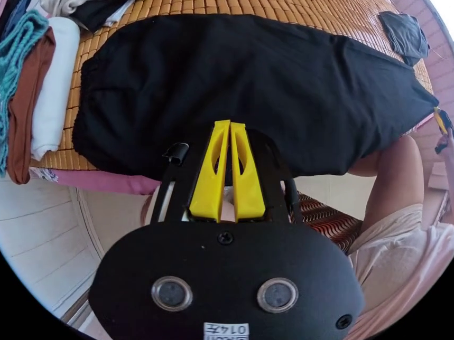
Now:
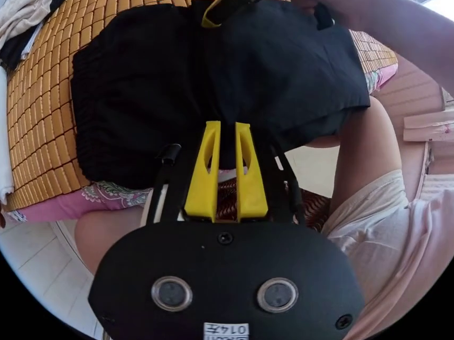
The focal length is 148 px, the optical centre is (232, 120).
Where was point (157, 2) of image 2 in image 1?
[267, 21]
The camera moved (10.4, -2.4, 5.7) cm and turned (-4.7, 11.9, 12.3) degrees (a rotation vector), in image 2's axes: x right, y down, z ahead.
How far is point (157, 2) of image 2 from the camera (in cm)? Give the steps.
Match in image 1: (267, 21)
Lens distortion: too large to triangulate
Estimated depth ≈ 19.5 cm
